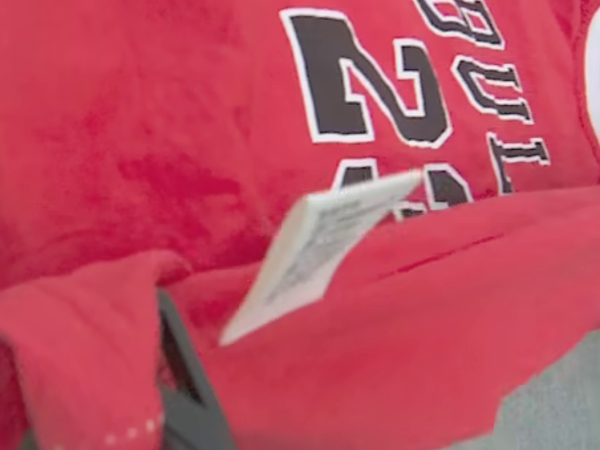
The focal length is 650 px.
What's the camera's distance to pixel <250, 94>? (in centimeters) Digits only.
18.0
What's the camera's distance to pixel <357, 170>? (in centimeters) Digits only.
20.8
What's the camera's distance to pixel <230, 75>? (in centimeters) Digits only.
17.4
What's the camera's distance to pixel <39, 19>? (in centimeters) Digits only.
13.6
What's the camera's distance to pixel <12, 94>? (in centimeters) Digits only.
12.7
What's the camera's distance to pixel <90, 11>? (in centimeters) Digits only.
14.7
